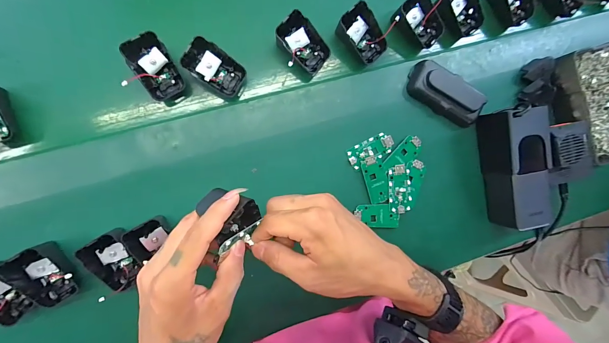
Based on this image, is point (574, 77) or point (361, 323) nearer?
point (361, 323)

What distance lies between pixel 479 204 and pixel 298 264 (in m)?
0.316

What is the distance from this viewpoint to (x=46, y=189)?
13.21 inches

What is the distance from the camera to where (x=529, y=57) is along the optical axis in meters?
0.425

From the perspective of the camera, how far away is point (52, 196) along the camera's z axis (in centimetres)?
33.8

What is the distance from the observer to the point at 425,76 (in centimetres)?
37.4

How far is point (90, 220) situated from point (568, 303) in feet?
3.336

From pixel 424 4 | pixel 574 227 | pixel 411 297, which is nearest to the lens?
pixel 411 297

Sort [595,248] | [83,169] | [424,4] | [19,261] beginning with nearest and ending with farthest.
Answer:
[19,261] → [83,169] → [424,4] → [595,248]

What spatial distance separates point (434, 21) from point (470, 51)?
0.071 meters

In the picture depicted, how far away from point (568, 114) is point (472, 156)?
0.487 feet

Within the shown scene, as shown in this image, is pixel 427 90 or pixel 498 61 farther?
pixel 498 61

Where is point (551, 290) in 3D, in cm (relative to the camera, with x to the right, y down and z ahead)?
(61.0, 29.5, 71.1)

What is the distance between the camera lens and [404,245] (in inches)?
16.01

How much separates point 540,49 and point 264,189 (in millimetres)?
455

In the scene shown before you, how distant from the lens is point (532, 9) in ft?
1.350

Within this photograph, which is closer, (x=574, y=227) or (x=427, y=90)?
(x=427, y=90)

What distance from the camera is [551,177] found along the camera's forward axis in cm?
38.6

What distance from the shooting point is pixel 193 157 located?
1.158ft

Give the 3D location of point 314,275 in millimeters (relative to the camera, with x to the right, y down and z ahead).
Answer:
(8, 82, 229)

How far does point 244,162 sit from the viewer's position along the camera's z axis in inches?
14.29

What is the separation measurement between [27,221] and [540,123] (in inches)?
25.23

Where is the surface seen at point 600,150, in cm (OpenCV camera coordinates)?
(42.3, -3.0, 41.2)
